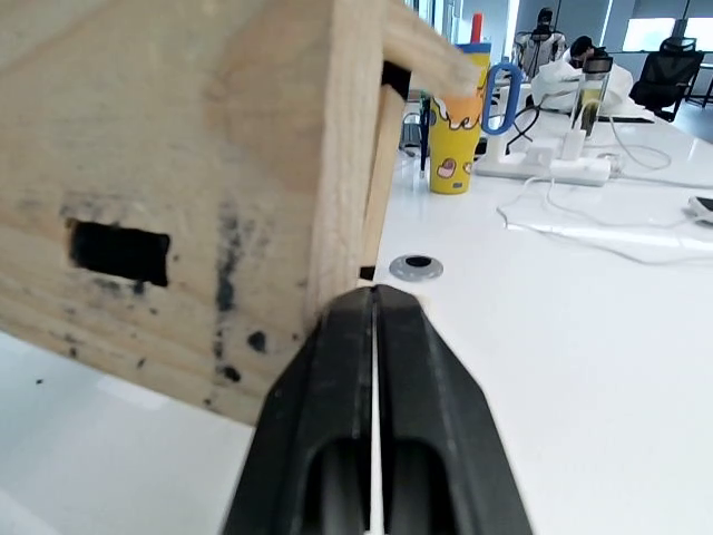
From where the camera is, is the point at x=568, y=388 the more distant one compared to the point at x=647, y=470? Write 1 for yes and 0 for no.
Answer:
1
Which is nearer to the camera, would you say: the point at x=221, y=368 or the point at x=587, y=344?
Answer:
The point at x=221, y=368.
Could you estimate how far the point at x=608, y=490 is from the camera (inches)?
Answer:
Approx. 6.6 in.
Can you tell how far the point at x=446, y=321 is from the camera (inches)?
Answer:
Approx. 11.2 in.
